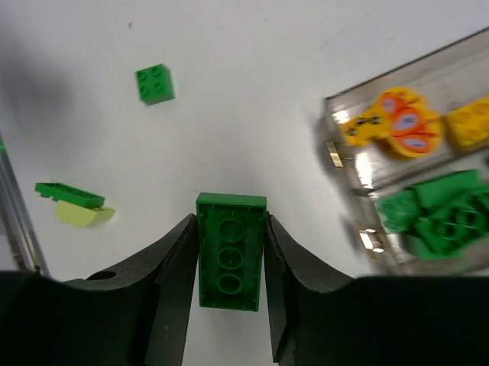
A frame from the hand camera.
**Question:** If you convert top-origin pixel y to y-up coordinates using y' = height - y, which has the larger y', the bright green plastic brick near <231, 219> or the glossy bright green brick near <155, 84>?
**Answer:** The glossy bright green brick

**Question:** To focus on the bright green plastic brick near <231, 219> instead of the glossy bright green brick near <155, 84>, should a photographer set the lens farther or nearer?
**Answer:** Nearer

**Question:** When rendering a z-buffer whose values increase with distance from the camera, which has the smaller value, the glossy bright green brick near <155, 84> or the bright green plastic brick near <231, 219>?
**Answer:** The bright green plastic brick

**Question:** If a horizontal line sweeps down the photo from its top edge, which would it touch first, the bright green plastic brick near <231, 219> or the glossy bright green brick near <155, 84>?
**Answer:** The glossy bright green brick

